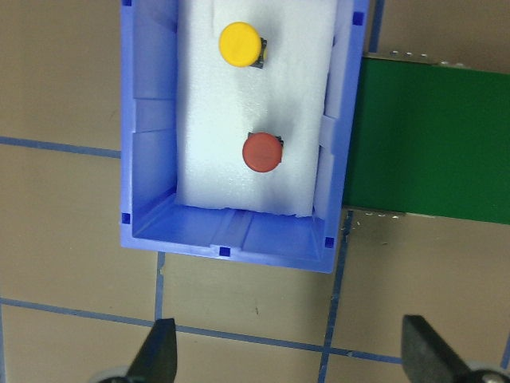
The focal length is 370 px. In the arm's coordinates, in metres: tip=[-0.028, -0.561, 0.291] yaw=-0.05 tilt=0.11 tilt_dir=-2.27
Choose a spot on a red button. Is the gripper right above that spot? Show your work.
Red button: at (263, 149)
Where the gripper would land: (284, 194)
Gap right in the image ~ -0.019 m
Gap up in the image ~ 0.059 m
Image right, in the arm's axes = (cos(yaw), sin(yaw)) = (cos(-0.05), sin(-0.05)) = (0.999, -0.050)
Image up, in the arm's axes = (-sin(yaw), cos(yaw)) = (0.050, 0.999)
Move = gap right * image right + gap up * image up = -0.019 * (0.999, -0.050) + 0.059 * (0.050, 0.999) = (-0.016, 0.060) m
Goal = tip + move = (-0.028, -0.561) + (-0.016, 0.060) = (-0.044, -0.501) m
Distance to move = sqrt((-0.016)**2 + 0.060**2) = 0.062 m
Lined up (within 0.02 m)? 0.062 >= 0.02, so no
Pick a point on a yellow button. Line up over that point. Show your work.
Yellow button: at (240, 39)
Where the gripper would land: (284, 194)
Gap right in the image ~ -0.037 m
Gap up in the image ~ 0.155 m
Image right, in the arm's axes = (cos(yaw), sin(yaw)) = (cos(-0.05), sin(-0.05)) = (0.999, -0.050)
Image up, in the arm's axes = (-sin(yaw), cos(yaw)) = (0.050, 0.999)
Move = gap right * image right + gap up * image up = -0.037 * (0.999, -0.050) + 0.155 * (0.050, 0.999) = (-0.029, 0.157) m
Goal = tip + move = (-0.028, -0.561) + (-0.029, 0.157) = (-0.057, -0.404) m
Distance to move = sqrt((-0.029)**2 + 0.157**2) = 0.160 m
Lined up already (within 0.02 m)? 0.160 >= 0.02, so no
